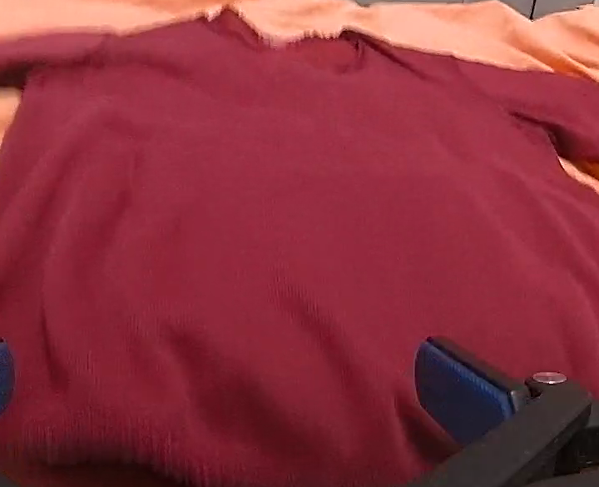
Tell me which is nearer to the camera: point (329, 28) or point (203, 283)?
point (203, 283)

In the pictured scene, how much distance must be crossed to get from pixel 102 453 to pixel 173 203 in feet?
0.433

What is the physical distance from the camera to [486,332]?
24.4cm

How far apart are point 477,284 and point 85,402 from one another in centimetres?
17.0

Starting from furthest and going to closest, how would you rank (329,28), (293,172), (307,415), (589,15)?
(589,15), (329,28), (293,172), (307,415)

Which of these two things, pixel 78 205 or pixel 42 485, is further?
pixel 78 205

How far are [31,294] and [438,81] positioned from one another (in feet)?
1.548

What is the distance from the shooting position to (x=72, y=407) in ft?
0.556

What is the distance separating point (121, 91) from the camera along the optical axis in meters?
0.419

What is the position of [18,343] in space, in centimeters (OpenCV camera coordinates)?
(-9.0, 3.4, 18.6)

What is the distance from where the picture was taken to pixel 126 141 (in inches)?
11.82

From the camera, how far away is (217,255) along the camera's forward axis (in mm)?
246

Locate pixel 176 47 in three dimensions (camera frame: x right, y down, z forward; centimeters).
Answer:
(-10.3, -16.7, 50.7)

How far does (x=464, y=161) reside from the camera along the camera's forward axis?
0.396 metres

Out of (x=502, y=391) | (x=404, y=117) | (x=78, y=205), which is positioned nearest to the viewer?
(x=502, y=391)

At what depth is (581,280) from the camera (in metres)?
0.281

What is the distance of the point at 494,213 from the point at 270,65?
27.1 cm

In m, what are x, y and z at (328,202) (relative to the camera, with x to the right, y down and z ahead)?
(0.014, -0.020, 0.304)

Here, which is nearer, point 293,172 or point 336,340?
point 336,340

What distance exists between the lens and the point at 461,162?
1.265ft

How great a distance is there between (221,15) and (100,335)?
0.458 m

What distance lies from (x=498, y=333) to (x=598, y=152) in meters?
0.332

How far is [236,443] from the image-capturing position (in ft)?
0.625
